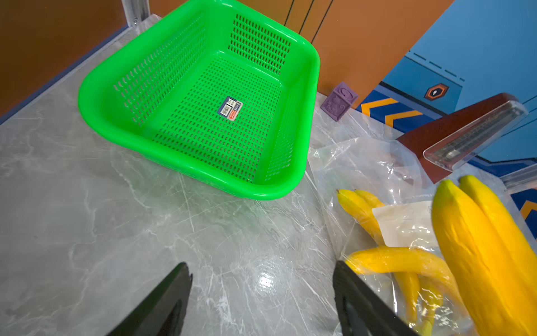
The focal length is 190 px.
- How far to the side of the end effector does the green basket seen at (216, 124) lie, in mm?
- 87 millimetres left, approximately.
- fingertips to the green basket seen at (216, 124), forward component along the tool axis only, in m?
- About 0.282 metres along the axis.
